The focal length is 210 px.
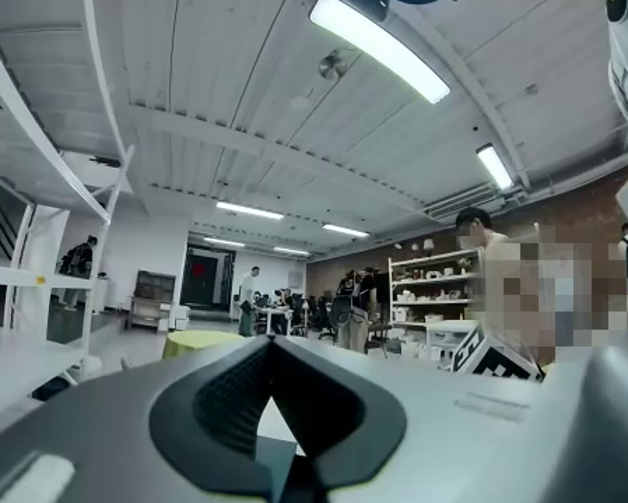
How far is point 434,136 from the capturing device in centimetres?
223.9

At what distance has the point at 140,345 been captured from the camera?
2422mm

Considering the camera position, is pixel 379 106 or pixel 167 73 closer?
pixel 167 73

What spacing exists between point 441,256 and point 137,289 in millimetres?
6108

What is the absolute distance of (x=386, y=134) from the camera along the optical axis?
2.256 m

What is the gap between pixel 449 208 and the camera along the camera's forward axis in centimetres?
387.2

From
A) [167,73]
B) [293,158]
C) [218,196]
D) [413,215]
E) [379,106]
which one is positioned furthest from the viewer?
[413,215]

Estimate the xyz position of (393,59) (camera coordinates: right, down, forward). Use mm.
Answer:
(578, -1200, 1051)

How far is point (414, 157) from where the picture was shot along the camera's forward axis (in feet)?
8.697

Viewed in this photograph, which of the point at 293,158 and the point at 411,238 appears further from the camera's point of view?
the point at 411,238

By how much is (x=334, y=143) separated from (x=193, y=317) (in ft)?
15.043

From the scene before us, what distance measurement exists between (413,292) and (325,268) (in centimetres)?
212.7

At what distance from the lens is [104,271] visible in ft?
9.808

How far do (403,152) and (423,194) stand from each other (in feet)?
4.471

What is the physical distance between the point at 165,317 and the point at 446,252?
584.1 cm

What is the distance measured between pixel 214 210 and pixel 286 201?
4.829ft

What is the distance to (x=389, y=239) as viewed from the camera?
5.063m

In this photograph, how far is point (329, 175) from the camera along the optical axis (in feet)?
9.113

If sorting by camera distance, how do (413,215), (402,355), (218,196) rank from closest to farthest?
(218,196), (402,355), (413,215)

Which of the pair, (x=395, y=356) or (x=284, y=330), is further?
(x=284, y=330)

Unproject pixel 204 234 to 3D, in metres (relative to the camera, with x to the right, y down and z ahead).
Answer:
(-2.511, -0.393, 4.423)

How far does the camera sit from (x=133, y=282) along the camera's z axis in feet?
10.993

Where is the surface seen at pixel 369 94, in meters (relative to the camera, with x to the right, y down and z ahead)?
(0.591, -1.457, 1.716)
